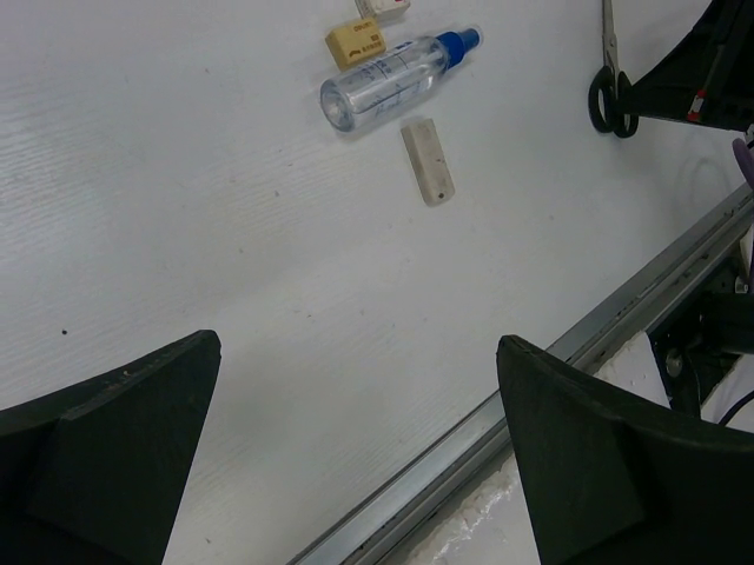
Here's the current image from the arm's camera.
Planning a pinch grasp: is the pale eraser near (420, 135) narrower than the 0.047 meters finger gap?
yep
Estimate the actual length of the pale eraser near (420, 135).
about 0.055 meters
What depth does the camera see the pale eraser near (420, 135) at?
about 0.304 meters
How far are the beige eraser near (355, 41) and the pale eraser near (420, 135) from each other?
about 0.070 meters
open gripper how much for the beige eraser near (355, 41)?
about 0.023 meters
